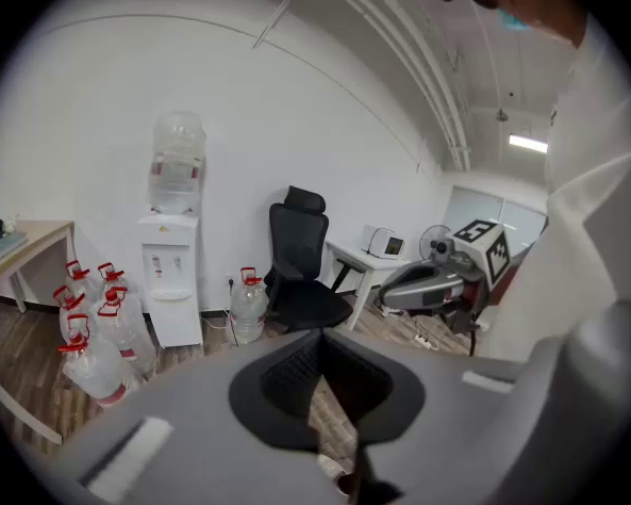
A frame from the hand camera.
In camera coordinates, the single red-capped jug at column 250, row 307 has a depth of 98.4 centimetres.
The depth of pixel column 272, row 343 is 8.5 centimetres.
Pixel column 269, row 167 lies at roughly 104.4 centimetres from the camera.
Looking through the camera, the white counter at column 362, row 261 is about 121.8 centimetres away.
The camera sees pixel column 319, row 239 at a depth of 133.9 centimetres.
The image puts pixel column 437, row 218 at a depth of 300.2 centimetres.
The camera's distance to pixel column 405, row 169 comes out to 191.7 centimetres.
